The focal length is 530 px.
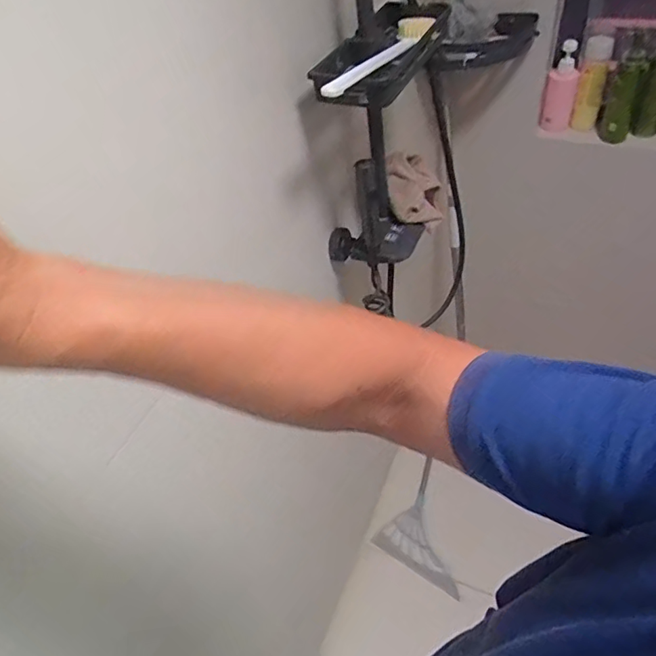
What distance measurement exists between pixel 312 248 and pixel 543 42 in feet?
2.187

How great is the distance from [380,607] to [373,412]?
1385 mm

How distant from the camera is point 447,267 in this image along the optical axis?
1.537 meters

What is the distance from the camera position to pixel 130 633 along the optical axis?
1.234 m

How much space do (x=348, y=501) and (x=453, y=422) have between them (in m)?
1.340

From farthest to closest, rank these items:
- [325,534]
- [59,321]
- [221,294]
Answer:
[325,534]
[221,294]
[59,321]

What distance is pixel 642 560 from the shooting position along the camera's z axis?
23.1 cm

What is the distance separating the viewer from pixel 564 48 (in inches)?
43.52

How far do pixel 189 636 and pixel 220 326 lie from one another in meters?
1.264

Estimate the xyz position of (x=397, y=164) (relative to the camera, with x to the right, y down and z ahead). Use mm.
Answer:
(126, -296, 960)

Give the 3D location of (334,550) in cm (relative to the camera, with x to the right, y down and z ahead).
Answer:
(2.1, 64.8, 156.6)

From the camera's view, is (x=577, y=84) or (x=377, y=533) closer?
(x=577, y=84)

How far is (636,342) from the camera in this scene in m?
1.607

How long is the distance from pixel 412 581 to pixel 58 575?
3.019ft

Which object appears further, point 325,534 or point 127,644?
point 325,534

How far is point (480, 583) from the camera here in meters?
1.477

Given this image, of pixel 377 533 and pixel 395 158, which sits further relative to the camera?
pixel 377 533

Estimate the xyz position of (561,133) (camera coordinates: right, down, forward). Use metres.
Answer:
(0.559, -0.464, 1.260)

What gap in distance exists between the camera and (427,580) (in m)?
1.517

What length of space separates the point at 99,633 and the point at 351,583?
0.681 metres

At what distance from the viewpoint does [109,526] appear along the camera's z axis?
4.100 feet

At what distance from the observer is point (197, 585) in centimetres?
135.0

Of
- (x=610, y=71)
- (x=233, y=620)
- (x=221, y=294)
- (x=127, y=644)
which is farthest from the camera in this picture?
(x=233, y=620)
